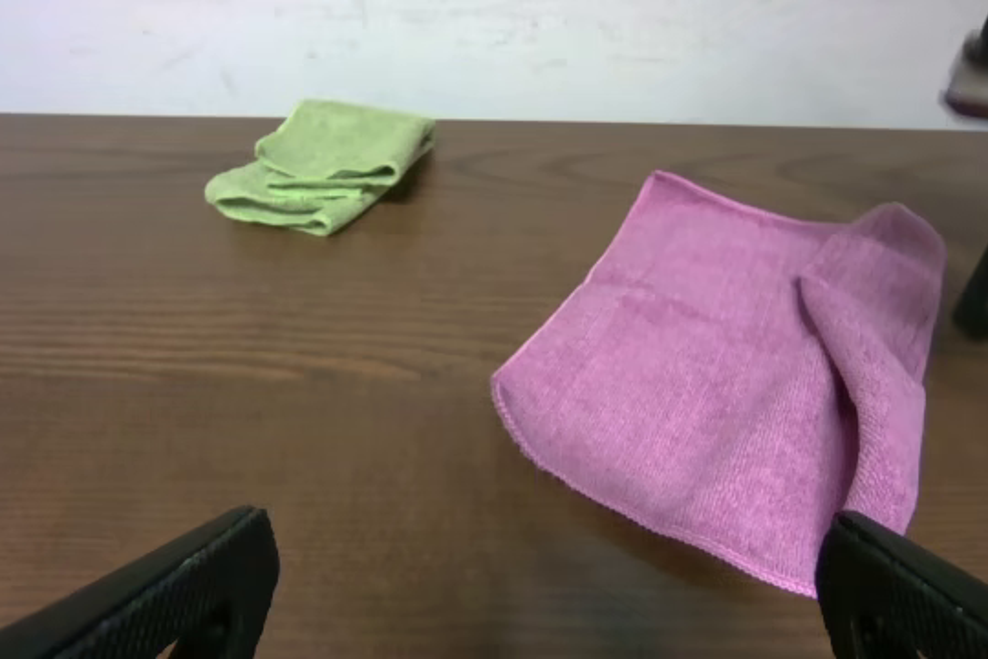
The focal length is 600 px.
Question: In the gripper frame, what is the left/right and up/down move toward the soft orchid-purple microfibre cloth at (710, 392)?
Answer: Right by 9.2 cm, then down by 10.1 cm.

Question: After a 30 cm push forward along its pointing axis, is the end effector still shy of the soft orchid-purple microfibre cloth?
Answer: No.

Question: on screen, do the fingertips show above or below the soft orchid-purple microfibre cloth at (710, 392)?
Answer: Below.

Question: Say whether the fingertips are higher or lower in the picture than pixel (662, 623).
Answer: Higher.

